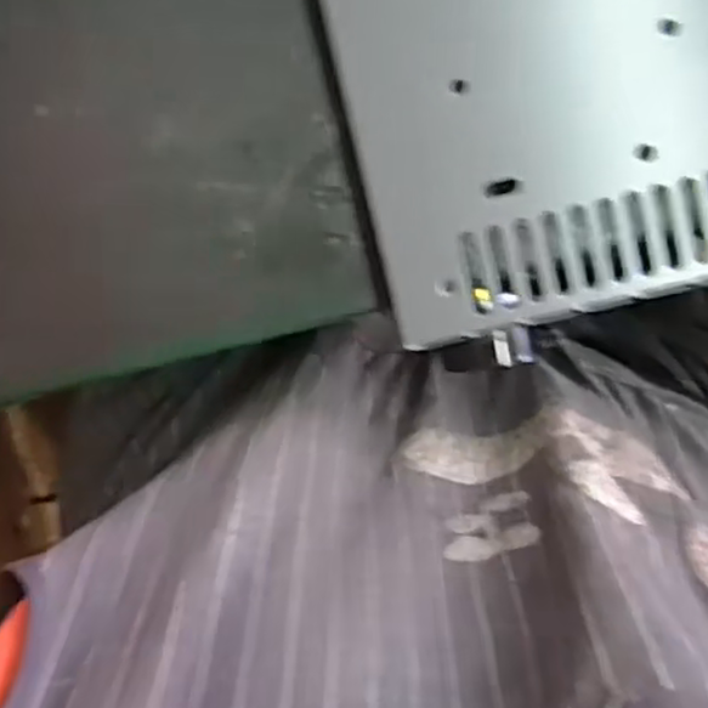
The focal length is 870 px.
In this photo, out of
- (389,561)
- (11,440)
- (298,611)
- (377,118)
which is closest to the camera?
(298,611)

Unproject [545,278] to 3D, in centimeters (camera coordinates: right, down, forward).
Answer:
(6.8, -2.8, 31.5)

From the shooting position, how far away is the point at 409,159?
30.9 cm

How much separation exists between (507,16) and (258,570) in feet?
0.667

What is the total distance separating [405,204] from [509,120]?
47mm

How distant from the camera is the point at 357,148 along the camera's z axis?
30.7 cm

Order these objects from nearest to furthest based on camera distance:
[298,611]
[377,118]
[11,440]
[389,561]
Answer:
[298,611] < [389,561] < [377,118] < [11,440]

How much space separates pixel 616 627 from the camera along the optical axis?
0.219 m

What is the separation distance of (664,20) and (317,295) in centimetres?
15.7

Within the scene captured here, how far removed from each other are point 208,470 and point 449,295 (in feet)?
0.352

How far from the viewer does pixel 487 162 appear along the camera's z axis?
309mm

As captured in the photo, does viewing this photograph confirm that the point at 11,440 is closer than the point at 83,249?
No

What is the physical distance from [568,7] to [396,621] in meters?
0.212

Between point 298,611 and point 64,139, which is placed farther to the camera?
point 64,139

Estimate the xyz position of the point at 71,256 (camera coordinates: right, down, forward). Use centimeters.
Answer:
(-11.1, -3.8, 33.0)

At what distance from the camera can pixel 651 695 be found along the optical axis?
0.195 m

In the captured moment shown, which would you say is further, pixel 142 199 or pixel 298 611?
pixel 142 199

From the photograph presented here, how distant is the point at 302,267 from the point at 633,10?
0.487ft

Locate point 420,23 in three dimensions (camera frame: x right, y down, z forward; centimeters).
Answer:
(2.3, -11.7, 30.0)

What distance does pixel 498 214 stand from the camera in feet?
1.022

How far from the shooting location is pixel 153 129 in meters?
0.323

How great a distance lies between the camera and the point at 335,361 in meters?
0.406

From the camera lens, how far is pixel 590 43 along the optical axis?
0.304 m
